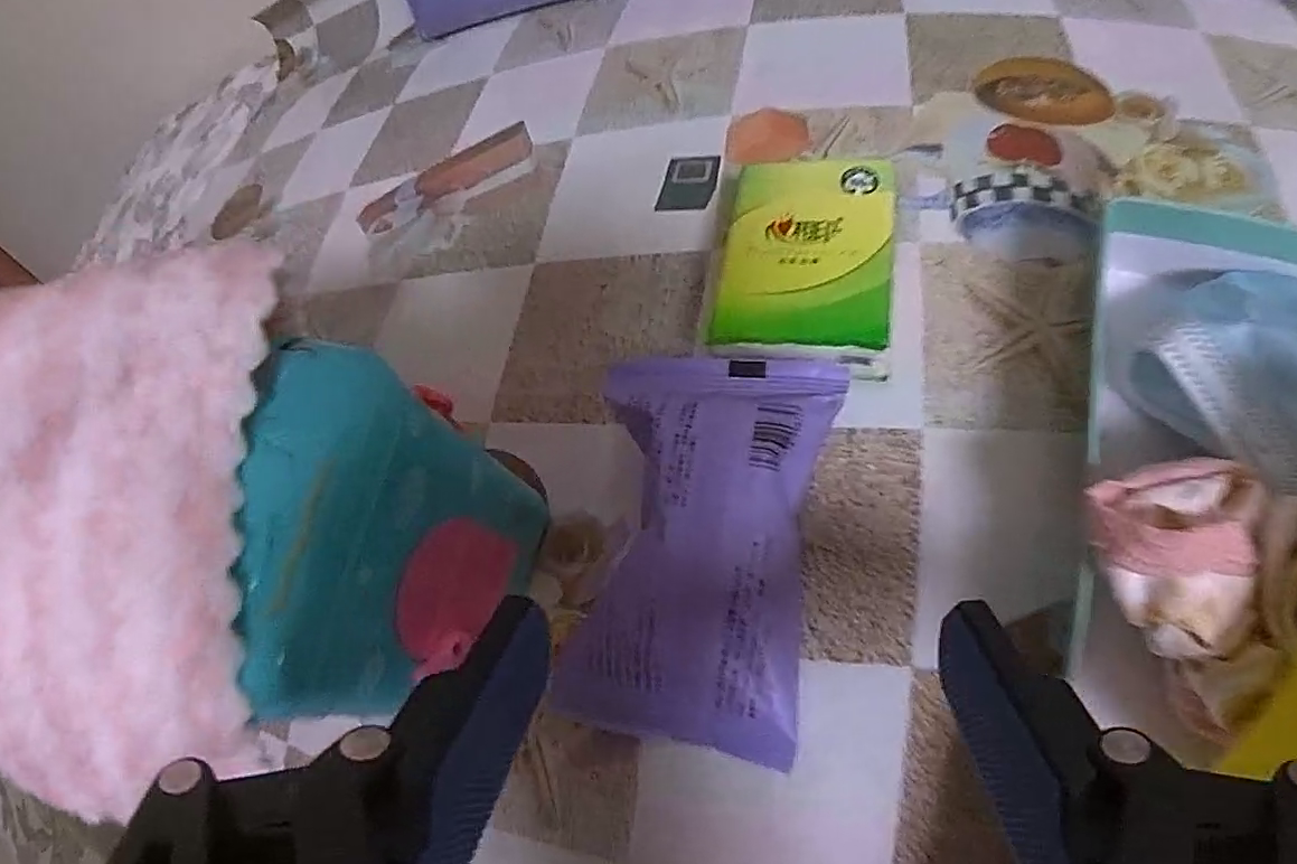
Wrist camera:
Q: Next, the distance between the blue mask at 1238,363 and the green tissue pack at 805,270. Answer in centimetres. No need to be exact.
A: approx 11 cm
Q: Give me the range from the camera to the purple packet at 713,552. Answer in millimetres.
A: Somewhere near 151 mm.
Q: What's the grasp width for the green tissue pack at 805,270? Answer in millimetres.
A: That'd be about 48 mm.
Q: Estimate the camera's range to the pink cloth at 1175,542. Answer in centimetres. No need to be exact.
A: 11 cm, roughly.
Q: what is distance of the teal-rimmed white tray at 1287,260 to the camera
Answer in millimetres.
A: 148 mm from the camera.
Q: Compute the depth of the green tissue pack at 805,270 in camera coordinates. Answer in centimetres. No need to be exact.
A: Estimated at 18 cm.
